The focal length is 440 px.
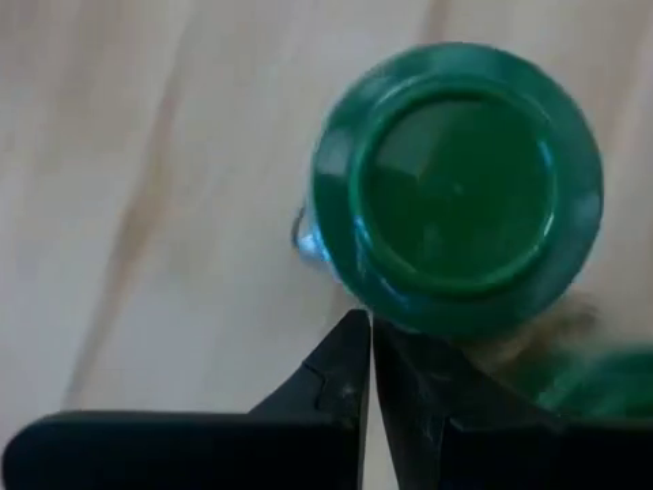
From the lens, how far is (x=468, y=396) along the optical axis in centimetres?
6.1

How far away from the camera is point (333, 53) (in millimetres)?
171

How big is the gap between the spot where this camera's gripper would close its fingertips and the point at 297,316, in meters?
0.066

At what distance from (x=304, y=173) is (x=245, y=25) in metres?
0.062

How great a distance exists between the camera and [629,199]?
172 mm

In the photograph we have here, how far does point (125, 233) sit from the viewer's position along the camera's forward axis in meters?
0.171

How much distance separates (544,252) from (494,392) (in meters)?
0.021

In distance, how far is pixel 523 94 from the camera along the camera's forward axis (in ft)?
0.200

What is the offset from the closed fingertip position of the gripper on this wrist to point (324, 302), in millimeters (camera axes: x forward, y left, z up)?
(62, 10, -3)

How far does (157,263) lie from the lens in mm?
171

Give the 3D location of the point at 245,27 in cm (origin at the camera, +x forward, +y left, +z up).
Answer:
(17.1, 3.1, 8.4)

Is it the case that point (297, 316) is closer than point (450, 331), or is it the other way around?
point (450, 331)

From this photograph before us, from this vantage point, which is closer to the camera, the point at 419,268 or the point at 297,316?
the point at 419,268

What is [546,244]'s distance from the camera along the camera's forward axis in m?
0.062

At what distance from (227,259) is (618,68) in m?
0.169

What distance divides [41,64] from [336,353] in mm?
172

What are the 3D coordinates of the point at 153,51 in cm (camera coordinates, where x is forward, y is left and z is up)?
(17.1, 6.8, 7.6)

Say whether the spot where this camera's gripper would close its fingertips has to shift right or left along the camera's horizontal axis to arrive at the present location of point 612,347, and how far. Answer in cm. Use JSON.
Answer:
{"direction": "right", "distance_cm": 10.3}

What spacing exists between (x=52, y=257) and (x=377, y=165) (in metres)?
0.159

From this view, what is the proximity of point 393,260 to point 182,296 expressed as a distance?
130mm

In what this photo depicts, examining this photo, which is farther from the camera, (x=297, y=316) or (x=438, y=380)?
(x=297, y=316)

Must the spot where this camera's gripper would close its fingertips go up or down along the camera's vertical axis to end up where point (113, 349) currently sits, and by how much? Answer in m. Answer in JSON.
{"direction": "down", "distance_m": 0.021}

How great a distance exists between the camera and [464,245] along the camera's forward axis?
61mm

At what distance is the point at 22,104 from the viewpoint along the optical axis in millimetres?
171

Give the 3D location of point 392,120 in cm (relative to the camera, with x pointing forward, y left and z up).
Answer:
(6.1, -0.9, 1.7)
